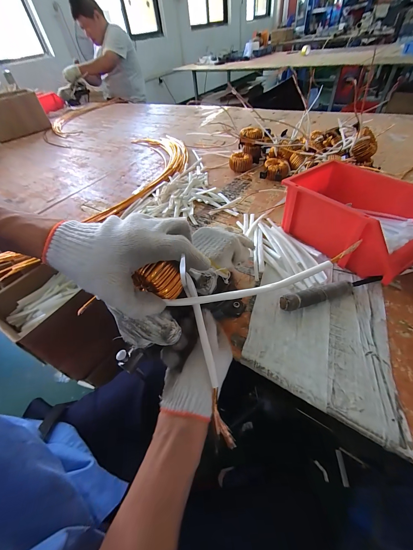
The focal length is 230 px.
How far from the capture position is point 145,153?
98.0 cm

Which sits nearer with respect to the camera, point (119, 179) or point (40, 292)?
point (119, 179)

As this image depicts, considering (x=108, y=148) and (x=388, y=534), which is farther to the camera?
(x=108, y=148)

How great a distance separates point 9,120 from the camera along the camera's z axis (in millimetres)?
1500

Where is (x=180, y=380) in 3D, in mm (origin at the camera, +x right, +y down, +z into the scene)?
(-33, 132, 285)

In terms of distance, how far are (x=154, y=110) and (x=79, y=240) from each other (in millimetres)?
1695

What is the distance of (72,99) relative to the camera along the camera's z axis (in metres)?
2.029

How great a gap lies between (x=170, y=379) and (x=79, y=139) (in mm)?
1444

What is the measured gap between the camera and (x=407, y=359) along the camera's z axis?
319 mm

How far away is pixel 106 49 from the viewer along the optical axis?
6.170 feet

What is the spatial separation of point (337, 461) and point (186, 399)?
97.0 cm

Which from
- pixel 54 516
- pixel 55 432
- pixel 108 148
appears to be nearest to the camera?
pixel 54 516

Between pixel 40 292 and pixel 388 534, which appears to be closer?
pixel 388 534

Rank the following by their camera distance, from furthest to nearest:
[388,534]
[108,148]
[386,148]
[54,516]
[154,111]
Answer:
[154,111], [108,148], [386,148], [388,534], [54,516]

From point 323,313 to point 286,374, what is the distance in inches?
4.91

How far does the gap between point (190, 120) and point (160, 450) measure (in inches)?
58.80

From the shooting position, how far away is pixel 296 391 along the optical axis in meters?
0.308

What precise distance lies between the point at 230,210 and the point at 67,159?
0.912 m

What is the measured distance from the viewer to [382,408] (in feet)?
0.927

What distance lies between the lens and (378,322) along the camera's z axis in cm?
35.9

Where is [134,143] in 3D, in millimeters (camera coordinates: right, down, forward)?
(-348, -634, 1091)

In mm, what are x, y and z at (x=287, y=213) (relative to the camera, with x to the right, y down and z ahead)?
(175, -132, 491)

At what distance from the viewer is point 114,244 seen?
0.223 meters
